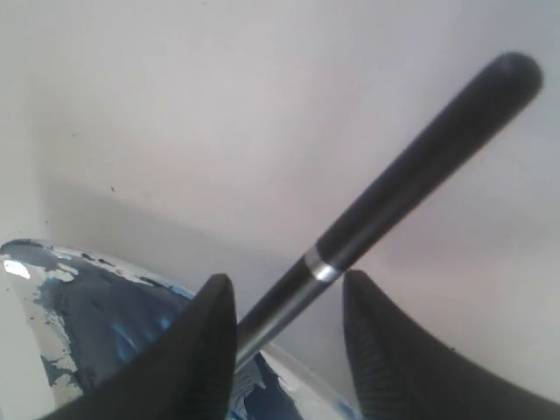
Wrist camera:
the depth at pixel (124, 72) in millimeters?
Answer:
172 mm
Could you estimate how far pixel (474, 34) is from the camera in millimeters?
Answer:
101 mm
When you look at this picture and think about how far things are from the camera, which would you say is nearer, pixel (59, 403) or pixel (422, 210)?
Answer:
pixel (422, 210)
